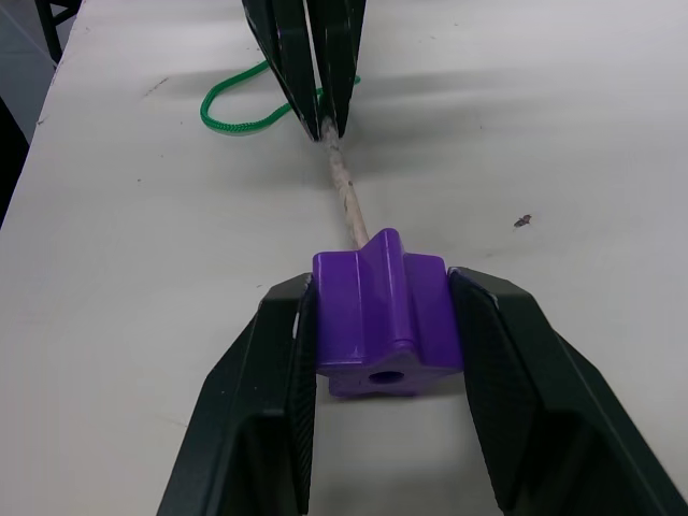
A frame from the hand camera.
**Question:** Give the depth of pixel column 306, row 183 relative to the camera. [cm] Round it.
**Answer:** about 14 centimeters

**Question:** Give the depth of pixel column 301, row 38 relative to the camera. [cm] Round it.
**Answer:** about 11 centimeters

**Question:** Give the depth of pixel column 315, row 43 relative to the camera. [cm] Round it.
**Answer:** about 12 centimeters

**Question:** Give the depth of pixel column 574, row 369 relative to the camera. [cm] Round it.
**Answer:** about 6 centimeters

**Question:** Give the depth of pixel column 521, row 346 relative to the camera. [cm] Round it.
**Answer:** about 6 centimeters

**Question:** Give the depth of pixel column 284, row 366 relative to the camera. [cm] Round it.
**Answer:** about 6 centimeters

